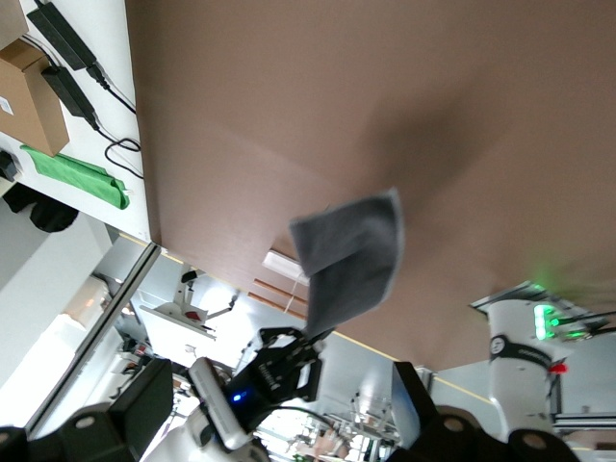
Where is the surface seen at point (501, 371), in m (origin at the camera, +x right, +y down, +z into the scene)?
(0.421, 0.305, 0.813)

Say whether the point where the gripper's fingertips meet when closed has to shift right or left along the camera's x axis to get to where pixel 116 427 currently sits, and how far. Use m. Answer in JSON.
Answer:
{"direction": "left", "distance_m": 0.047}

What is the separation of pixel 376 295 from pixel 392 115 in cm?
28.7

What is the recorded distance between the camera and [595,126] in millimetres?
501

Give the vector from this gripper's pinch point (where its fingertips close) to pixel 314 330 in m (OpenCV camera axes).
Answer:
(0.016, 0.078, 0.361)

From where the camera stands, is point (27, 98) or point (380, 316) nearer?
point (27, 98)

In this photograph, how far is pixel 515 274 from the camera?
81.6cm

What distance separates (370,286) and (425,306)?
60.0 centimetres

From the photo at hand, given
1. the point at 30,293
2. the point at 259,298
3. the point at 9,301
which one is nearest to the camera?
the point at 259,298

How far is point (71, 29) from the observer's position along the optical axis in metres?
0.677

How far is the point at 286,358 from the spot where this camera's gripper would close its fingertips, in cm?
42.1

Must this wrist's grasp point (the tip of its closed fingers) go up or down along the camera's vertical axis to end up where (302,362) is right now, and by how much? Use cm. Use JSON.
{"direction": "down", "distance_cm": 13.6}

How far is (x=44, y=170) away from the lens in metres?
1.158

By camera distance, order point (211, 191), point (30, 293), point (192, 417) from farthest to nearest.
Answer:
point (30, 293)
point (211, 191)
point (192, 417)

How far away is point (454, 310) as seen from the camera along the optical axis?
3.358 ft

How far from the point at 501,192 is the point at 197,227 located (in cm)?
84.4

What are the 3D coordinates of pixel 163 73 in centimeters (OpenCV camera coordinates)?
(-27.3, -29.5, 68.6)

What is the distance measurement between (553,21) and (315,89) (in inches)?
12.84

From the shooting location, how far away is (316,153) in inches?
28.38

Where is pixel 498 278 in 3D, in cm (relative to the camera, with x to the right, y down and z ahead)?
(42.9, 10.5, 84.7)

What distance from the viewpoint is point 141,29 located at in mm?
623

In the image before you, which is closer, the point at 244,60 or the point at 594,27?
the point at 594,27

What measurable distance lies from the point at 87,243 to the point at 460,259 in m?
2.874

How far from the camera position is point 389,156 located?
26.17 inches

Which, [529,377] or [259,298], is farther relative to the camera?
[259,298]

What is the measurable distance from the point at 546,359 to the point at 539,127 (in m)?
0.553

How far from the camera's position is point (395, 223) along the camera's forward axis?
1.757 ft
